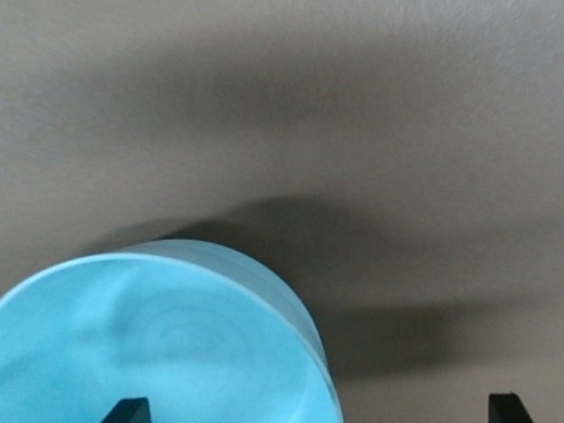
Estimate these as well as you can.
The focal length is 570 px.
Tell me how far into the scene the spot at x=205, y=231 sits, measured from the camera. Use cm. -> 21.1
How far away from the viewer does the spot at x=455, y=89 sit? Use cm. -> 17.9
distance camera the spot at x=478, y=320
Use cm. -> 20.0
